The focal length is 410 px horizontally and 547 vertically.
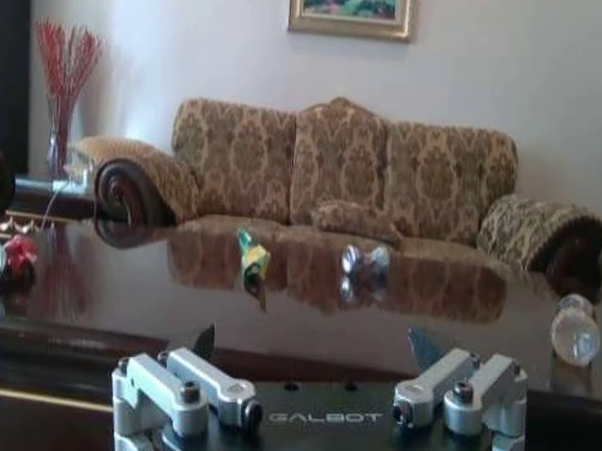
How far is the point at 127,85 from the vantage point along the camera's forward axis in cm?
269.8

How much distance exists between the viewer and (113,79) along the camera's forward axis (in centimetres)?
269.7

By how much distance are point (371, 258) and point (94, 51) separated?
2.44 meters

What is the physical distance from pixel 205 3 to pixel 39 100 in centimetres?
127.2

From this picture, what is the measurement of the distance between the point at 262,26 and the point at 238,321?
87.72 inches

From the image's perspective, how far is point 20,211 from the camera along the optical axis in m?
1.94

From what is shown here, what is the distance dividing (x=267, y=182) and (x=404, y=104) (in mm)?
988

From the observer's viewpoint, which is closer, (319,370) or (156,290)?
(319,370)

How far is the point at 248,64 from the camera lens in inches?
104.42

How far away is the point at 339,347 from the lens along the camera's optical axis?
2.106 feet

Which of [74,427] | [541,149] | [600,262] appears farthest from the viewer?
[541,149]

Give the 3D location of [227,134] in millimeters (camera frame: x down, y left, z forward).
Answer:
(-410, 436, 2395)

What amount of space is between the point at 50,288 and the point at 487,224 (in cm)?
207.1

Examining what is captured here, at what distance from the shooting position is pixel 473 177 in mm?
2294

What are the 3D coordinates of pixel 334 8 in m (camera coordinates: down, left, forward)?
(-1.059, -0.215, 2.589)

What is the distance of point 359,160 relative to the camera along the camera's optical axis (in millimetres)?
2348

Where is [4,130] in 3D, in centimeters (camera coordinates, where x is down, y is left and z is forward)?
(-45.9, 191.3, 254.3)

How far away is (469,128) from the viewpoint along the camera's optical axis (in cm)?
238.1

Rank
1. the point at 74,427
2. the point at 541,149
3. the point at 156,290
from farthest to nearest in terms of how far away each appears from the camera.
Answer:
the point at 541,149
the point at 156,290
the point at 74,427

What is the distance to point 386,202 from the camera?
2.33m

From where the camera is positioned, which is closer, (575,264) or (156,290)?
(156,290)

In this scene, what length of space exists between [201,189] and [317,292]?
1613mm

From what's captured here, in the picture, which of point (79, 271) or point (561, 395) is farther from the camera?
point (79, 271)
